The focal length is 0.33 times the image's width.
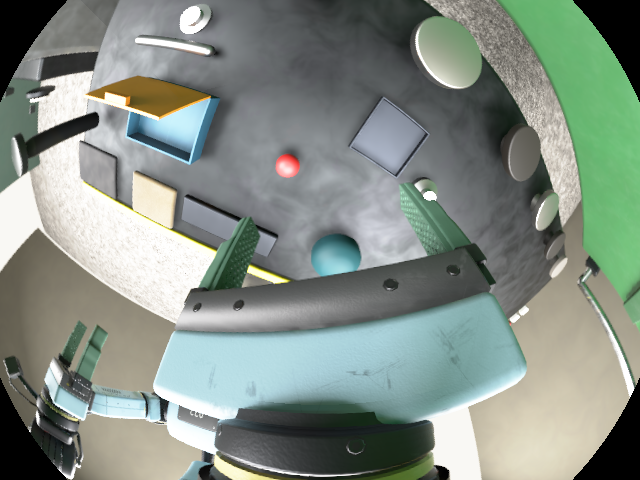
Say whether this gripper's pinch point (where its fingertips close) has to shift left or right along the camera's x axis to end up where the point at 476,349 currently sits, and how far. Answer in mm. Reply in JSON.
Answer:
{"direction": "right", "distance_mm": 33}

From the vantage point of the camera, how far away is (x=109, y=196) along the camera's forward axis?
0.318 m

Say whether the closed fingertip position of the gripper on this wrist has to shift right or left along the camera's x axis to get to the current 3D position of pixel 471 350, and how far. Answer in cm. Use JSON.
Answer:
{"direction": "right", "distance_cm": 3.1}

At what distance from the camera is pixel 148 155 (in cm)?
28.1

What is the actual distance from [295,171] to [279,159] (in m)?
0.030

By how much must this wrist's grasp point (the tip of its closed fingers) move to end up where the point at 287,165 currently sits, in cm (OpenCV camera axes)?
(-5.0, -8.4, 13.2)

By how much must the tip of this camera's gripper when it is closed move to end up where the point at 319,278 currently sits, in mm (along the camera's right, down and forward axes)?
(-4, 34, -83)

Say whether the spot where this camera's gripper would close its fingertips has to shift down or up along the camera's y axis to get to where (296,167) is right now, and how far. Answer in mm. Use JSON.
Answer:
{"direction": "up", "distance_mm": 84}

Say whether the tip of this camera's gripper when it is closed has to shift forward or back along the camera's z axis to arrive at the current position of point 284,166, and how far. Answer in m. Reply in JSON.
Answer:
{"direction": "forward", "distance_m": 0.132}

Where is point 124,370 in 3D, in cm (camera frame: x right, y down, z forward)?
(-236.4, 157.8, 137.7)

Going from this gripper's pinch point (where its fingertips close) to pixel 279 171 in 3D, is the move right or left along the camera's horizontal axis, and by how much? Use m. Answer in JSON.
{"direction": "left", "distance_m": 0.063}

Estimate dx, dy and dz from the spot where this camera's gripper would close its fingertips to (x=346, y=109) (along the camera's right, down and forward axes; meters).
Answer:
(0.035, -0.169, 0.113)

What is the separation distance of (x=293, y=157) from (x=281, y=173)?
2.9cm

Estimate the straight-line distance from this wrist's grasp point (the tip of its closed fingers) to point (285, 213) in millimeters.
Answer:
230

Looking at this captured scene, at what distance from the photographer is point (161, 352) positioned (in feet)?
6.153

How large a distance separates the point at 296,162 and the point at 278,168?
0.090ft

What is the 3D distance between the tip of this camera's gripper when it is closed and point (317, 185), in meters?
0.200

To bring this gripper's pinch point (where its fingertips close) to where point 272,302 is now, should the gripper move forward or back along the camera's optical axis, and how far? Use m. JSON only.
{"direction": "back", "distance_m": 0.087}

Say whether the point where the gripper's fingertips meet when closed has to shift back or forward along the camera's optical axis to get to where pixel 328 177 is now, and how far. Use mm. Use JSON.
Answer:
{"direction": "forward", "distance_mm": 179}

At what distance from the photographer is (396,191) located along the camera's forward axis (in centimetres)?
34.5
